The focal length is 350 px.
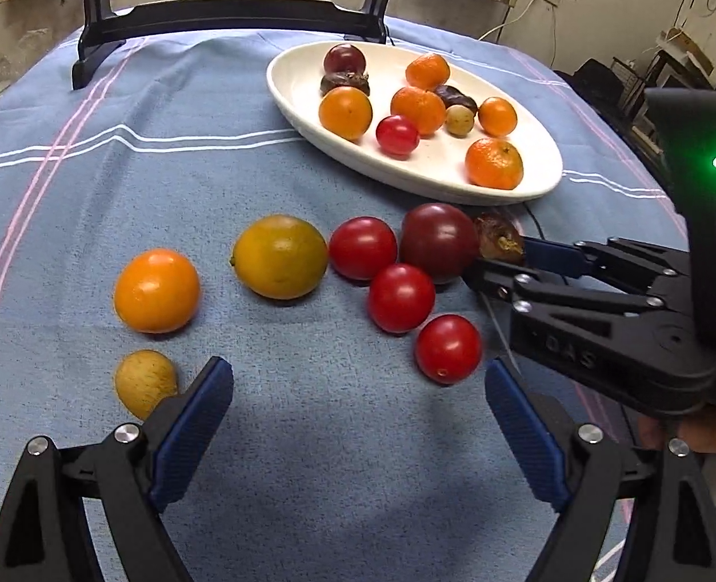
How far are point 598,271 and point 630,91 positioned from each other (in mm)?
1566

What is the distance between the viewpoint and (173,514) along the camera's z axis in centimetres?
9.7

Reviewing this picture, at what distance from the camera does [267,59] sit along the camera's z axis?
1.029 ft

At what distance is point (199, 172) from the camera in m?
0.192

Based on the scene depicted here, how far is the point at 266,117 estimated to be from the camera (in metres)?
0.240

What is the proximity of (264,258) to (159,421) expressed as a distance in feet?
0.264

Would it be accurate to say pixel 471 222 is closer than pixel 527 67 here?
Yes

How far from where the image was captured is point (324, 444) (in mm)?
129

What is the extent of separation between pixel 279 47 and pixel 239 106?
0.176m

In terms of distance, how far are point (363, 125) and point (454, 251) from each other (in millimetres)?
117

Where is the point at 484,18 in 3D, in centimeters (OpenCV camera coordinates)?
(43.9, -92.5, 87.4)

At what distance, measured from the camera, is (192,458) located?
0.078 metres

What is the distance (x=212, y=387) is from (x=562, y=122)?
52.9cm

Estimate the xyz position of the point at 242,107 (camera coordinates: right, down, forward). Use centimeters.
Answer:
(-9.4, -14.6, 24.4)

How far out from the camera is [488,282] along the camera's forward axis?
16.5 centimetres

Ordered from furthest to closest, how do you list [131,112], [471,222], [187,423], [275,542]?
[131,112] → [471,222] → [275,542] → [187,423]

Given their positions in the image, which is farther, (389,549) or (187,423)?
(389,549)

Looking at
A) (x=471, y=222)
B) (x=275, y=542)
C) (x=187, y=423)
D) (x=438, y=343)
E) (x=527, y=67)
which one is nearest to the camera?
(x=187, y=423)

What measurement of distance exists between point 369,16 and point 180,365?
1.384 ft

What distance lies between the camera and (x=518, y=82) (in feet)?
1.525

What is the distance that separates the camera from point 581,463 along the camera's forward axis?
0.207 feet

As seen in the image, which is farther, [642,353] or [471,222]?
[471,222]

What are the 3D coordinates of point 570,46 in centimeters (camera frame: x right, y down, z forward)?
(86.2, -96.4, 95.7)
